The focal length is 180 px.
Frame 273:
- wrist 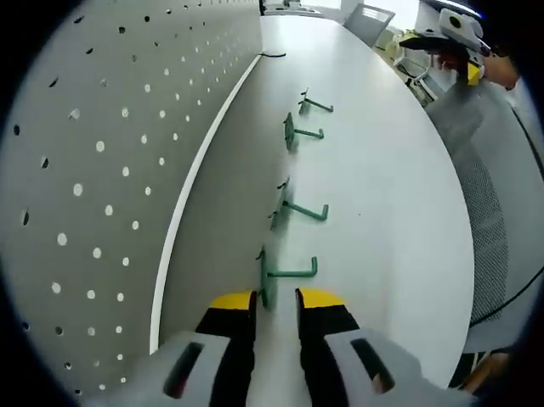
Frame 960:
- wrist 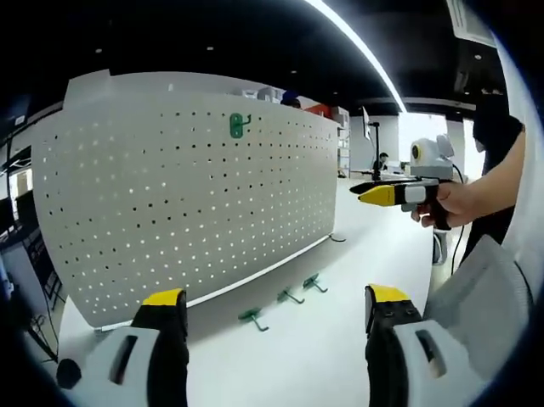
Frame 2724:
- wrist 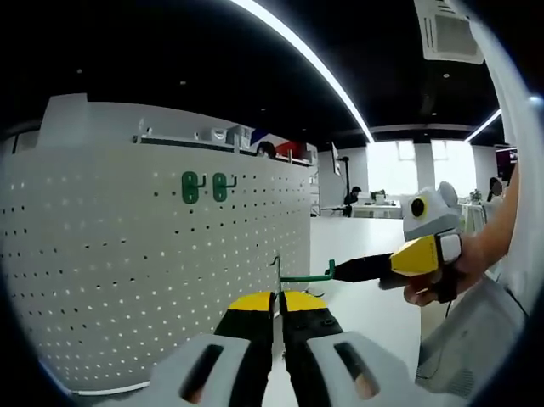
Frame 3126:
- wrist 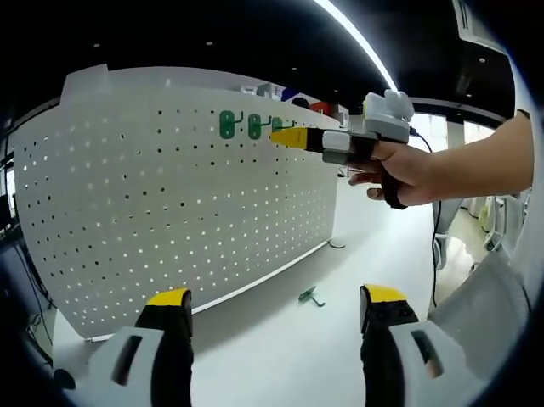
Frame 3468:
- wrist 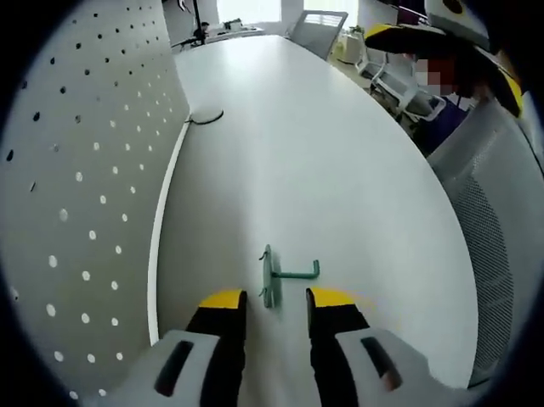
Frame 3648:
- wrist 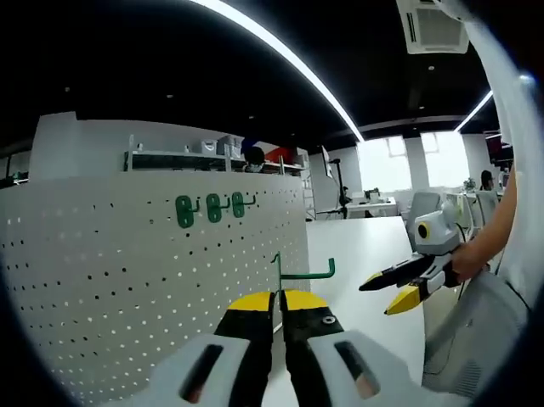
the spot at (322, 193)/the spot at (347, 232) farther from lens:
the spot at (322, 193)
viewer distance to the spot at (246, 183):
0.331m
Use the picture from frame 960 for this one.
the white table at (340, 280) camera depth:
0.358m
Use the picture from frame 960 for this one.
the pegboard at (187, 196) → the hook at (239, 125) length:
0.148m
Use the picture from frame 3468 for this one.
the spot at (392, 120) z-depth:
0.244m
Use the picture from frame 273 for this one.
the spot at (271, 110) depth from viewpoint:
0.205m
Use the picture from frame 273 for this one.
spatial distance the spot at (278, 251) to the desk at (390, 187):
0.130m
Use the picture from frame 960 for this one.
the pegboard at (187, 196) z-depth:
0.253m
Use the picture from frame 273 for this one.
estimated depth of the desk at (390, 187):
0.155m
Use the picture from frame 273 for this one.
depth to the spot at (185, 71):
0.107m
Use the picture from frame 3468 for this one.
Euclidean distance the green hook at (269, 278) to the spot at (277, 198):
0.073m
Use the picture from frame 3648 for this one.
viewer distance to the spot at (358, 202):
3.716m
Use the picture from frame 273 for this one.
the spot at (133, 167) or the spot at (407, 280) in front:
the spot at (133, 167)
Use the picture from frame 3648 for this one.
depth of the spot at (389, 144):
4.620m
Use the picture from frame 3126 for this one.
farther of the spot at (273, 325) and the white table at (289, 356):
the spot at (273, 325)
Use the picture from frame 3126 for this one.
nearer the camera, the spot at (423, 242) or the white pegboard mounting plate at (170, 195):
the white pegboard mounting plate at (170, 195)
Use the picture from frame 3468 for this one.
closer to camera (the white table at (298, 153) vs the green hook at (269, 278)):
the green hook
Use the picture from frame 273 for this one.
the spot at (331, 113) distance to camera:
0.201m
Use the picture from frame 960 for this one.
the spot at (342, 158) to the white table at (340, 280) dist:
4.352m
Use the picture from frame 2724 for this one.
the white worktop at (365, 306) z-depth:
0.385m
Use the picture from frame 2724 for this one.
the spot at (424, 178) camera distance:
4.051m
